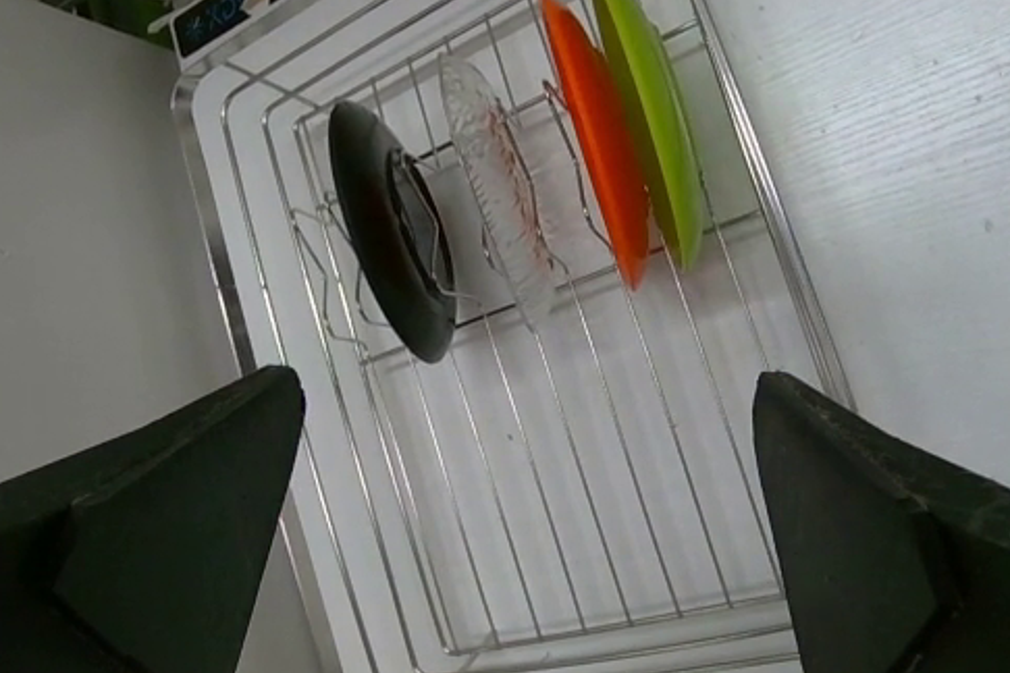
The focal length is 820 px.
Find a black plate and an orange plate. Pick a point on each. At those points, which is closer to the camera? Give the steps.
Black plate: at (389, 210), depth ≈ 40.5 cm
Orange plate: at (593, 100), depth ≈ 32.9 cm
Comparison: 32.9 < 40.5
Answer: orange plate
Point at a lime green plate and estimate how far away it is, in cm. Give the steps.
Location: (634, 48)
Edges: (625, 120), (683, 102)
Size in pixels = sqrt((683 - 625)^2 + (120 - 102)^2) = 61 px
Actual size ≈ 2.6 cm
Depth = focal length * actual size / size in pixels = 820 * 2.6 / 61 = 35.0 cm
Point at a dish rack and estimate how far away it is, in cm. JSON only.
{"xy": [533, 549], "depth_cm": 50.7}
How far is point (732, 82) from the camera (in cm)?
43.6
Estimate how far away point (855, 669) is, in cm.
9.7
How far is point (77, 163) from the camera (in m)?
0.57
